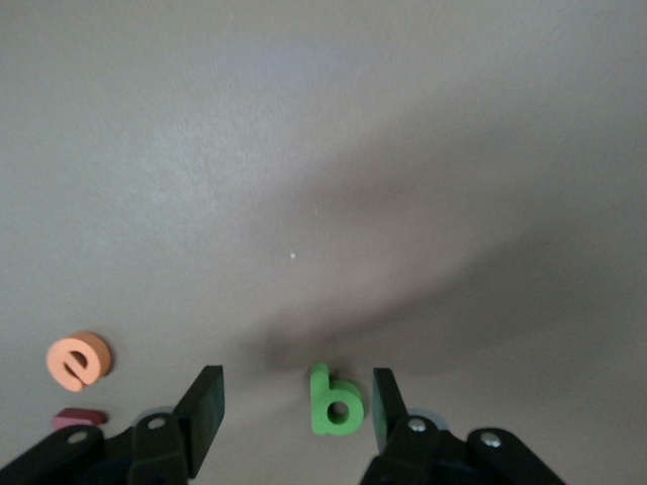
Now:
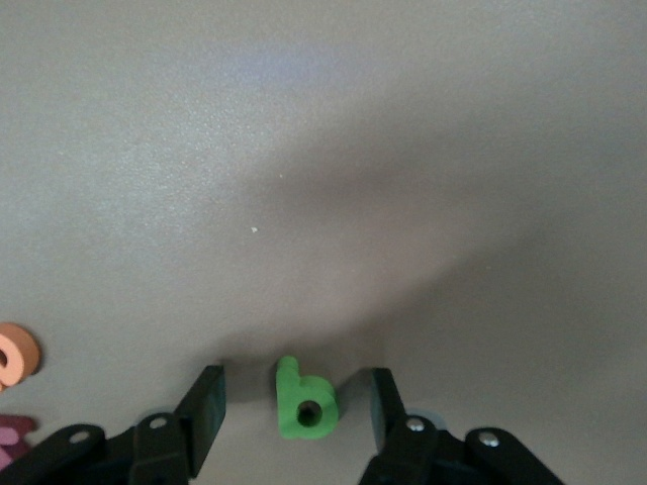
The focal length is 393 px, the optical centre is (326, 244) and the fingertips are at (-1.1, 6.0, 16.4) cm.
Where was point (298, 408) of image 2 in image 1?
[328, 408]
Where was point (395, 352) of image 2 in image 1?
[414, 353]
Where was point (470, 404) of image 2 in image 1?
[480, 402]
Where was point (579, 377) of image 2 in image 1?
[582, 375]
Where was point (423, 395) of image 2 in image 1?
[437, 394]
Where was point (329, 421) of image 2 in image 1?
[355, 419]
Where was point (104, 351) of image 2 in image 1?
[164, 356]
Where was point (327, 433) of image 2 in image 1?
[353, 430]
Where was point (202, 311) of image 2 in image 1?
[245, 320]
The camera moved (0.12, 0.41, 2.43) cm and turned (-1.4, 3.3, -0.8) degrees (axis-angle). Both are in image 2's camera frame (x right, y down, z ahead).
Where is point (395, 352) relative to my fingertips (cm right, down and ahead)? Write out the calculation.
Match in image 1: (414, 353)
Lens distortion: small
Corrected for the turn = (414, 353) rotated by (1.4, -3.3, 0.8) degrees = (389, 343)
Disparity in y = 343 - 352 = -9 px, too small to triangulate
Depth ~ 15.7 cm
Right of the camera = (x - centre x) * depth / focal length = (395 - 326) * 15.7 / 393 = 2.8 cm
Down from the camera = (y - centre y) * depth / focal length = (352 - 244) * 15.7 / 393 = 4.3 cm
From the fingertips = (right, down, depth) - fingertips = (2.8, 4.3, 15.7) - (-1.1, 6.0, 16.4) = (3.9, -1.7, -0.7) cm
Between the fingers? maybe
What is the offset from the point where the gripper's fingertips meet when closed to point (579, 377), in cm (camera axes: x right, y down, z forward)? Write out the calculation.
Match in image 1: (582, 375)
Lens distortion: small
Corrected for the turn = (582, 375) rotated by (1.4, -3.3, 0.8) degrees = (547, 363)
Disparity in x = 547 - 579 = -32 px
Pixels from centre = 547 - 326 = 221 px
Depth = (focal length * move right - pixels from centre * move ahead) / disparity = (393 * 0.12 - 221 * 2.43) / (-32) = (47.16 - 537.03) / (-32) = -489.87 / (-32) = 15.3 cm
Right of the camera ~ 10.0 cm
Down from the camera ~ 5.3 cm
From the fingertips = (right, down, depth) - fingertips = (10.0, 5.3, 15.3) - (-1.1, 6.0, 16.4) = (11.1, -0.7, -1.1) cm
Between the fingers? no
